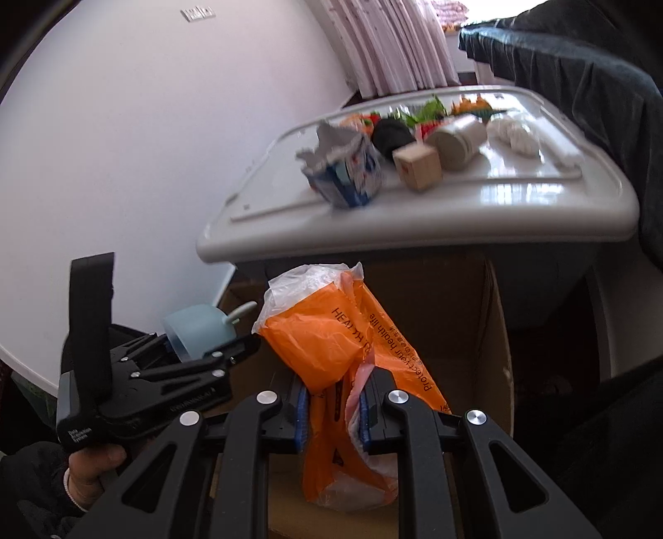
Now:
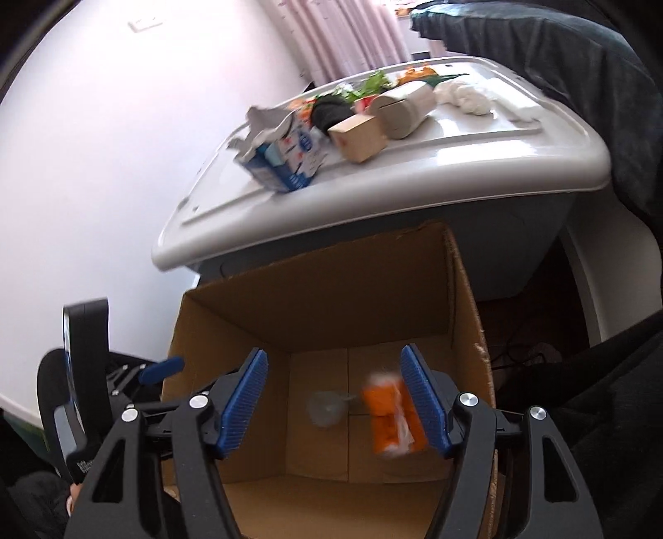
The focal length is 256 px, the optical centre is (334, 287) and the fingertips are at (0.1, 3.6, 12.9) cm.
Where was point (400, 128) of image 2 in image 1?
[455, 160]
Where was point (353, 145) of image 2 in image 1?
[415, 174]
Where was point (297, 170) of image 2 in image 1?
[360, 190]
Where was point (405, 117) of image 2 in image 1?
[460, 151]
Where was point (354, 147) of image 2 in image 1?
[415, 176]
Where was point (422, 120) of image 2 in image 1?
[474, 153]
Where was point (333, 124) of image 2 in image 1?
[395, 148]
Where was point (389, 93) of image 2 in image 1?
[447, 125]
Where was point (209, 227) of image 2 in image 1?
[263, 229]
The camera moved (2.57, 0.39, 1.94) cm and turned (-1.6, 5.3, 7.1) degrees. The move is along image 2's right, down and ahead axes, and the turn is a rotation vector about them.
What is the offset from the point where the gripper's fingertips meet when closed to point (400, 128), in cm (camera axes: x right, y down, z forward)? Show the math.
Same point in image 1: (455, 160)
Lens distortion: too large to triangulate
Depth by eye ≈ 20.9 cm
Right of the camera ≈ 6.5 cm
Down from the camera ≈ -15.6 cm
Offset = (right, down, depth) - fingertips = (6.5, -15.6, 20.9) - (0.1, 3.6, 12.9) = (6.4, -19.2, 8.0) cm
Between the fingers? no
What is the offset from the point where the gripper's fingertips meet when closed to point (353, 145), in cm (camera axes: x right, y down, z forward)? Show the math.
Same point in image 1: (415, 174)
Lens distortion: too large to triangulate
Depth by eye ≈ 20.4 cm
Right of the camera ≈ 1.7 cm
Down from the camera ≈ -12.7 cm
Offset = (right, down, depth) - fingertips = (1.7, -12.7, 20.4) - (0.1, 3.6, 12.9) = (1.6, -16.3, 7.5) cm
Between the fingers? no
